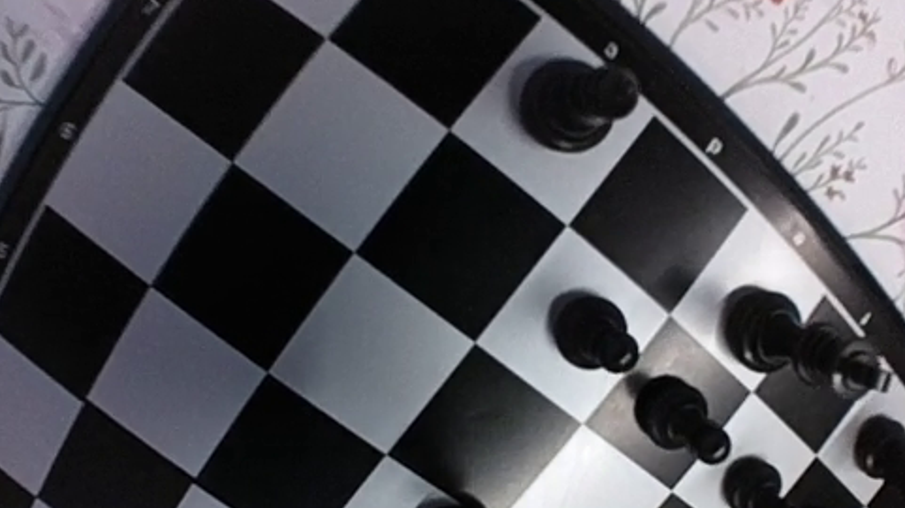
Let me know whether the black pawn near (670, 407) exceeds 0.99 in in width. (yes/no)
Answer: no
Find the distance between the black pawn near (670, 407) and the camera. I need it in inches.
Answer: Close to 5.4 in.
Give me the depth of the black chessman near (569, 106). I need it in inches.
Answer: Close to 4.8 in.
